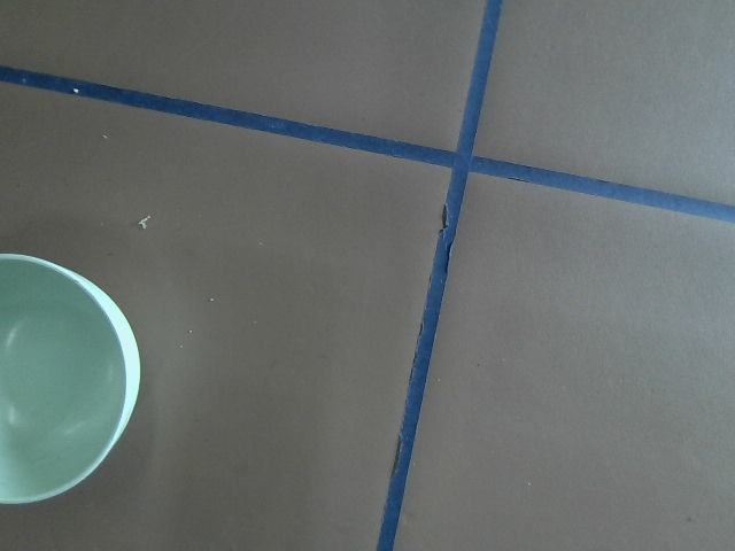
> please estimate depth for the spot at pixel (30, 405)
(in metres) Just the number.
0.335
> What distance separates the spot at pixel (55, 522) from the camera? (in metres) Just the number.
0.345
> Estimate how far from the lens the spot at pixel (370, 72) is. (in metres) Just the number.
0.337
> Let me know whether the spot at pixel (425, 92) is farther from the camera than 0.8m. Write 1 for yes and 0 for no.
0
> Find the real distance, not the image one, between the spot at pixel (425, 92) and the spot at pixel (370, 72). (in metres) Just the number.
0.037
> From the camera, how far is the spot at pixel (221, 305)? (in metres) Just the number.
0.341
